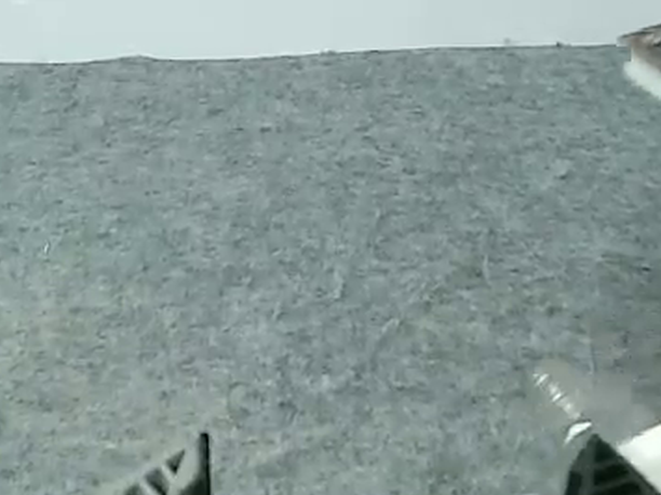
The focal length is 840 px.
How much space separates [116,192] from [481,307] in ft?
0.478

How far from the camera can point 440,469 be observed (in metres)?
0.244

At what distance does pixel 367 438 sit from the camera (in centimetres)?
25.1

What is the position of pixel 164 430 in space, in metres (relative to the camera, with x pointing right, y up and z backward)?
(-0.051, -0.056, -0.252)

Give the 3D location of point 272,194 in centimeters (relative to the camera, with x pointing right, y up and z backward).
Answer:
(-2.2, 2.0, -32.5)

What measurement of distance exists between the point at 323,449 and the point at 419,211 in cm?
10.8

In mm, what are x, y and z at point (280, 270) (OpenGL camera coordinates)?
(-18, -8, -297)

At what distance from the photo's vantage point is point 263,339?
10.84 inches

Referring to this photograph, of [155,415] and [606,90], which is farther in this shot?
[606,90]

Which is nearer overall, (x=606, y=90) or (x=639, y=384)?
(x=639, y=384)

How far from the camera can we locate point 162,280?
0.963 feet

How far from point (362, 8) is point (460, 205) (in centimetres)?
14.7

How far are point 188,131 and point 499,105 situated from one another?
132mm

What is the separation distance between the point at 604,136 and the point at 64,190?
0.712 feet

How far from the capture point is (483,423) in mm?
255

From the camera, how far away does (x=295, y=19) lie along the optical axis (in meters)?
0.423

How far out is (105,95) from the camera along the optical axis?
1.216 ft

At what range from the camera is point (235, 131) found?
1.157 ft

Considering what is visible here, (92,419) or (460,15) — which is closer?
(92,419)

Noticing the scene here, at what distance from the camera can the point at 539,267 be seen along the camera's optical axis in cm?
29.8

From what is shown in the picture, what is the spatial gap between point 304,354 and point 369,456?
0.042 m
